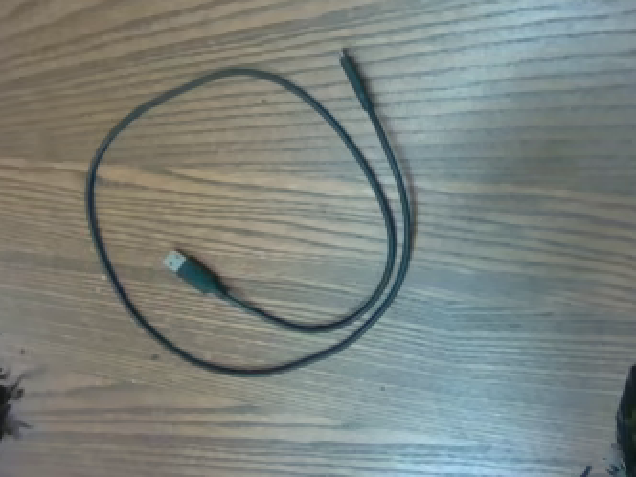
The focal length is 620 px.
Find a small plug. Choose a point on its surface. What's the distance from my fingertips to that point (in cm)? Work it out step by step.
Where the fingertips would meet: pixel (318, 392), depth ≈ 9.5 cm
Small plug: pixel (192, 271), depth ≈ 42.5 cm
Ahead = object depth − fingertip depth = 42.5 − 9.5 = 33.0 cm
Right of the fingertips ≈ -8.7 cm
Down from the fingertips ≈ 3.9 cm
Total distance = √(ahead² + right² + down²) = √(33.0² + (-8.7)² + 3.9²) = 34.3 cm
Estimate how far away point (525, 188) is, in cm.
35.5
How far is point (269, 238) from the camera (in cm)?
41.0
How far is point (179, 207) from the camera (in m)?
0.429
